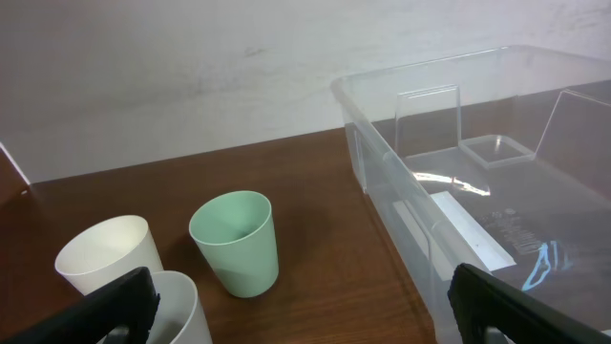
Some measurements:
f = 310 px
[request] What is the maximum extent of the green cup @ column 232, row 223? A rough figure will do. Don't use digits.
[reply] four inches
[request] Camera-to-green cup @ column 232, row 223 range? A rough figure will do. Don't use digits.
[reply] thirteen inches
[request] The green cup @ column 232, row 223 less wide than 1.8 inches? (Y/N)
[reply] N
